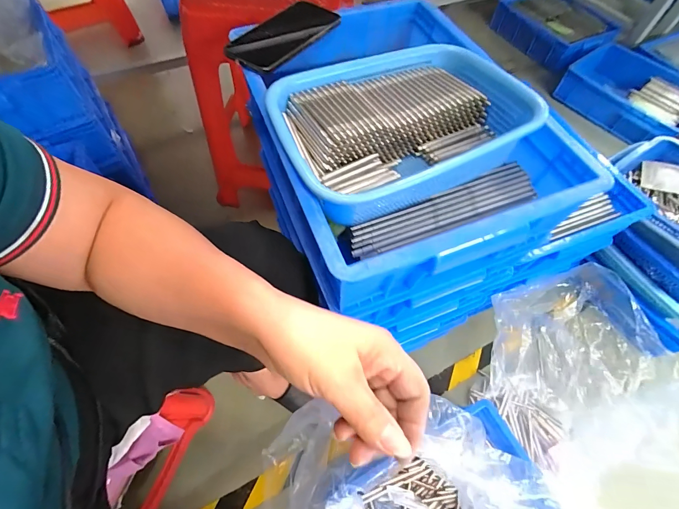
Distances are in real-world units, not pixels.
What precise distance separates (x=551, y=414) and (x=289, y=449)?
52.5 cm

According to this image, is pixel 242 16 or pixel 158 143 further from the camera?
pixel 158 143

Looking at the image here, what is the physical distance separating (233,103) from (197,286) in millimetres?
860

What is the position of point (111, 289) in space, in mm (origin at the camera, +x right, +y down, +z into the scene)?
(-186, 28, 265)

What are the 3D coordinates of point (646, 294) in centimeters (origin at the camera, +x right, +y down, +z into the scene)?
(65.7, 8.6, 69.5)

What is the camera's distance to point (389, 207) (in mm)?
358

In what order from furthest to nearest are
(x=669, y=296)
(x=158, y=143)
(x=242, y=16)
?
(x=158, y=143)
(x=669, y=296)
(x=242, y=16)

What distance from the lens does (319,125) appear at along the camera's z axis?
35.8 cm

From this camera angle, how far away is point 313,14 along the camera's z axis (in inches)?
24.36

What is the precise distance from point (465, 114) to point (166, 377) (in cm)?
47.8

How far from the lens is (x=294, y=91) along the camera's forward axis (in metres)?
0.386

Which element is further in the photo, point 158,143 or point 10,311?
point 158,143

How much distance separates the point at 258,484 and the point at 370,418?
567 millimetres

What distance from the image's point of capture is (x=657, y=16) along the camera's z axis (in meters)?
1.243

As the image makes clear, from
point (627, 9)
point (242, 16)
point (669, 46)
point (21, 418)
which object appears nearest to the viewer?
point (21, 418)

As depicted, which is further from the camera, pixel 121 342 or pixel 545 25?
pixel 545 25

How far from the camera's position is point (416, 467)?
613mm

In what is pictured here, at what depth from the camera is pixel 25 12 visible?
24.21 inches

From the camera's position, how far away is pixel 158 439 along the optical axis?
0.477m

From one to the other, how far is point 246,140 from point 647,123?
1287 mm

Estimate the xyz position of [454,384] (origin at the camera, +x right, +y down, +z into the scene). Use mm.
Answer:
(255, 288, 718)

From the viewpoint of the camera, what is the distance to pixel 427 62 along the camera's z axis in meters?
0.451

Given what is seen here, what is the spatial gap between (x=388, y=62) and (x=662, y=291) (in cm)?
73.4
